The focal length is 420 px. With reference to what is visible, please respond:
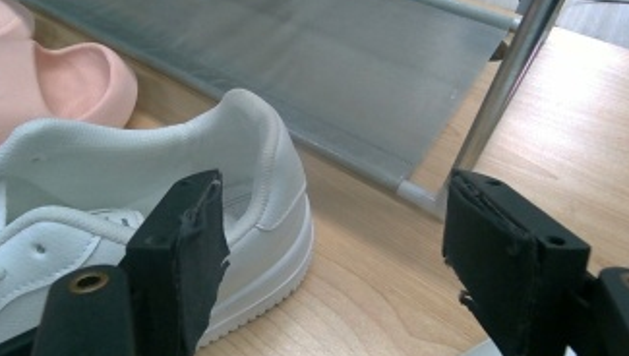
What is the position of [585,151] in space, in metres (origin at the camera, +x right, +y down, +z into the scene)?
(0.201, -0.019, 0.318)

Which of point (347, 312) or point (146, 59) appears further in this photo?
point (146, 59)

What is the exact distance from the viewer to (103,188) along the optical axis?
19.6cm

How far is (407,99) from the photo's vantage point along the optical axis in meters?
0.34

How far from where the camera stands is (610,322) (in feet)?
0.21

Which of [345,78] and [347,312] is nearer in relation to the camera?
[347,312]

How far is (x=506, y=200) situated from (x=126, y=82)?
10.78 inches

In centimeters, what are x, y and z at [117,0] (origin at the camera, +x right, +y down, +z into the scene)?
(-20.2, -18.2, 42.1)

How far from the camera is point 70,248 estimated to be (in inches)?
5.39

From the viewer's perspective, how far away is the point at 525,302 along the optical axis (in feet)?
0.24

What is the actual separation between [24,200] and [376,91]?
257 mm

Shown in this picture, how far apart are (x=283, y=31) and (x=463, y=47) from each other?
0.552 feet

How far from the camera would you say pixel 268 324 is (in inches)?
8.69

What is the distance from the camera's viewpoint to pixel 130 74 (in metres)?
0.30

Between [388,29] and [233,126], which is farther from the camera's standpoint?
[388,29]

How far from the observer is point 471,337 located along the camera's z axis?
0.733ft

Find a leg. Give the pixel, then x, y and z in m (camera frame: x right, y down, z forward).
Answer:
(509, 68), at (0.085, -0.048, 0.186)

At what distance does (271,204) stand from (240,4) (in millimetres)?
319
